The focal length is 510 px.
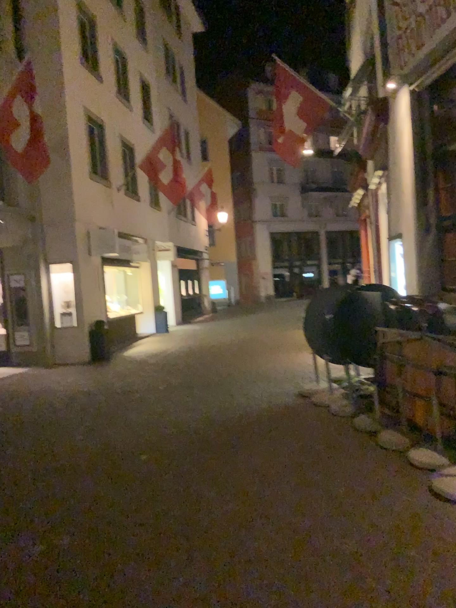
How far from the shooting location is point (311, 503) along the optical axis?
10.4ft

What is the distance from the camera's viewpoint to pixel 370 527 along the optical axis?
2803 millimetres

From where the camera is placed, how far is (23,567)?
9.51 ft

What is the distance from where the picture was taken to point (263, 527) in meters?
2.96

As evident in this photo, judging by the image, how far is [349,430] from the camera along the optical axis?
4375 mm

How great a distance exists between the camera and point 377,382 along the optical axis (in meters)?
4.75

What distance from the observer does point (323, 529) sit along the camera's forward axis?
112 inches

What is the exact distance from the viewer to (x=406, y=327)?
4492 millimetres

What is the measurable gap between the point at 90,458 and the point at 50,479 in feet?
1.50

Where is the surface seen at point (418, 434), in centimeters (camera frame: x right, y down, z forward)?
(146, 105, 386)

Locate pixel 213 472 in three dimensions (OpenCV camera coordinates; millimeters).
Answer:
(-101, 1333, 3852)

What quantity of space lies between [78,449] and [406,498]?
3.10 meters

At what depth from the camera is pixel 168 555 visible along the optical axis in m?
2.81

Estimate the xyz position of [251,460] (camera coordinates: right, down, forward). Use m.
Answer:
(0.20, 1.29, 4.00)
